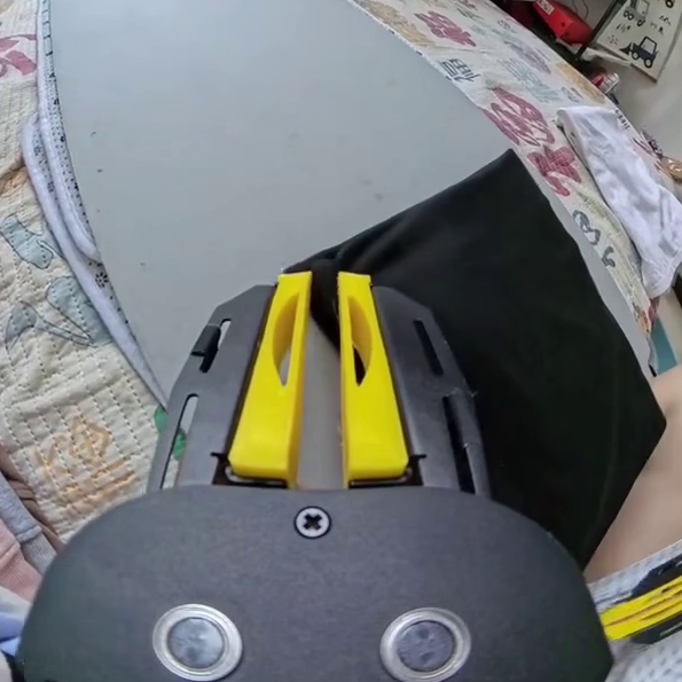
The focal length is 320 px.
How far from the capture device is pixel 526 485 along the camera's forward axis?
0.813 ft

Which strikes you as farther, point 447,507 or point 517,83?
point 517,83

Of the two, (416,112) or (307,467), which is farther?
(416,112)

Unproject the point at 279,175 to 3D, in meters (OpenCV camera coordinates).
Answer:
(-0.053, -0.140, 0.247)

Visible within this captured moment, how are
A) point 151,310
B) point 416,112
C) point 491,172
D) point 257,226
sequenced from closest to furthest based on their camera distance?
point 151,310, point 257,226, point 491,172, point 416,112

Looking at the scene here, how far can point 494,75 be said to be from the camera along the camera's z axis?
1.522 ft

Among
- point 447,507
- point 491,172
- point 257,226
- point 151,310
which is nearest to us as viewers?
point 447,507

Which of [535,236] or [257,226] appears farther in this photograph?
[535,236]

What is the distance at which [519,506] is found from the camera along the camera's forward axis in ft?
0.798

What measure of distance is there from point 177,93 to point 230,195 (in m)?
0.152

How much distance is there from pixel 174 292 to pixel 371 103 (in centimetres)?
30.5

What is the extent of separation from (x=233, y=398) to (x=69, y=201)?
0.863ft

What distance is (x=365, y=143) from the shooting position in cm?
28.4

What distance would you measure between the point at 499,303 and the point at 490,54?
68.6cm

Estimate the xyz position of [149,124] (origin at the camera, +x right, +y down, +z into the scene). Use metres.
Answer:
(-0.180, -0.194, 0.218)

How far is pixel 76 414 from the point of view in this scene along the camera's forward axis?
185 mm

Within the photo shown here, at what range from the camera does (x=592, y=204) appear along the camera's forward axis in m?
0.446

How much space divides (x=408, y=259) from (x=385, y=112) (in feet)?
0.687

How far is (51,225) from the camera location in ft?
0.641

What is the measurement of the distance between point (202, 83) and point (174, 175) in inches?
5.38

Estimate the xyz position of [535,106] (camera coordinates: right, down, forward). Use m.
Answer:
(0.428, -0.462, 0.482)

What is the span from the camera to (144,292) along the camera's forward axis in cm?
19.6

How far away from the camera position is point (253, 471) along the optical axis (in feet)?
0.222
